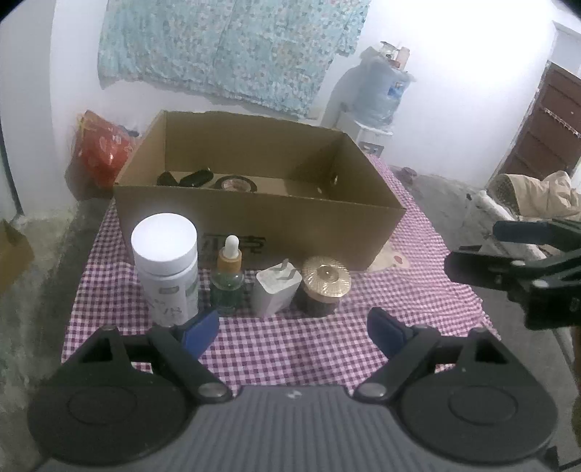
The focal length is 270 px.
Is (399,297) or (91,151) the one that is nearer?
(399,297)

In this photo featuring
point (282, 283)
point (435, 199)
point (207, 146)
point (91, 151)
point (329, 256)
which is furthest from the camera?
point (435, 199)

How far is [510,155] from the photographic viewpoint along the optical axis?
209.2 centimetres

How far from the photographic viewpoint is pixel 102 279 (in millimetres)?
262

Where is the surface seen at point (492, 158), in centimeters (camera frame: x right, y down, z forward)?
(207.3, -94.6, 210.9)

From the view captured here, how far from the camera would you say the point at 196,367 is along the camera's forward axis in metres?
0.070

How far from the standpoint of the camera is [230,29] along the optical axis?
1004mm

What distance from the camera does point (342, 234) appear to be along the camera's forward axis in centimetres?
32.0

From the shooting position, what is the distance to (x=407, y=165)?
1.970m

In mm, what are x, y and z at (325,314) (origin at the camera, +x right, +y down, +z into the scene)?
(38, 76, 312)

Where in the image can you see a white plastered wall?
(254,105)

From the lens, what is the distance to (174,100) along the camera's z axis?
4.029ft

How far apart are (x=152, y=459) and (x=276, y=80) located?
5.271 ft

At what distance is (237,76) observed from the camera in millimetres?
1219

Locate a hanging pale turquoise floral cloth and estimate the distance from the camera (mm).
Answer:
(225,47), 1078 mm

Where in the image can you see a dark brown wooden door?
(545, 127)

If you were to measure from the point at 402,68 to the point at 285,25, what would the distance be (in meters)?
0.705

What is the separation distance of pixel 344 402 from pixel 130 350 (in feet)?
0.250

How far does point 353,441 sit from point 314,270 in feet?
0.859

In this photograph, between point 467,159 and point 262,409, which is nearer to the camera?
point 262,409
